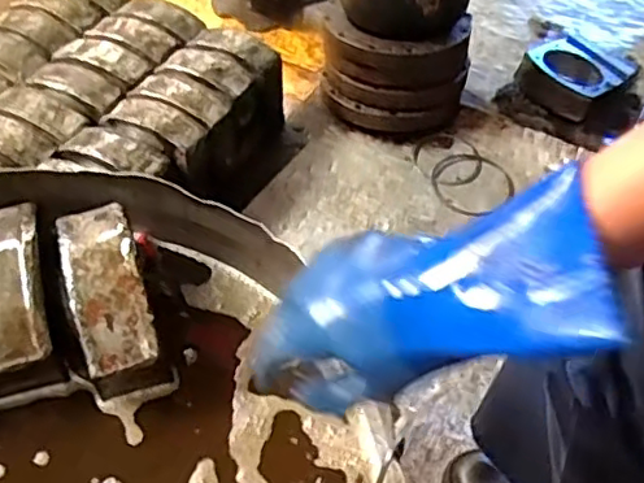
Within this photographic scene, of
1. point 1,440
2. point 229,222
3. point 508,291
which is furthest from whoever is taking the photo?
point 229,222

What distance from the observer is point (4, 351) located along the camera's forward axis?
0.582m

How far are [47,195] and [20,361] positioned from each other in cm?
18.1

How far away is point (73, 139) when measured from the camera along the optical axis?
1.084m

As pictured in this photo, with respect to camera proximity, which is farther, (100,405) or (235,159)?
(235,159)

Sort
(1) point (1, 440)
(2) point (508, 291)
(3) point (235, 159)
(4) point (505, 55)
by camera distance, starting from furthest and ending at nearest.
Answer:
(4) point (505, 55) > (3) point (235, 159) > (1) point (1, 440) > (2) point (508, 291)

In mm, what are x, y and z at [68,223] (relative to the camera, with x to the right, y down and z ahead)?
(-222, -15, 648)

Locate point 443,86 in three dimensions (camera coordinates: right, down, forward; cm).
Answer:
(20.7, -26.5, 125.4)

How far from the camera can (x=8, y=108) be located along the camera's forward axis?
1.121 metres

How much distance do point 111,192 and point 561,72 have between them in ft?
3.112

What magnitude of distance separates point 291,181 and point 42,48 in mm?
482

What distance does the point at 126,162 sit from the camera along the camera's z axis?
1.044 m

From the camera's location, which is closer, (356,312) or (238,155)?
(356,312)

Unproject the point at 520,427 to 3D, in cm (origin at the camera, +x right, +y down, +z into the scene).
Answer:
(18.3, 17.2, 68.0)

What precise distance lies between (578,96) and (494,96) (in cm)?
17.7

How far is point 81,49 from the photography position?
1232 millimetres

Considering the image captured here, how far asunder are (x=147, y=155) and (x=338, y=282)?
0.701 m

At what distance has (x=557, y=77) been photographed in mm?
1334

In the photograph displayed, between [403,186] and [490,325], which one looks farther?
[403,186]

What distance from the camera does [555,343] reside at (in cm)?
35.4

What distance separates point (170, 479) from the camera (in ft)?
1.870

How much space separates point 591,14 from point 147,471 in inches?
57.77

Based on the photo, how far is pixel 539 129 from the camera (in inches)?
52.06
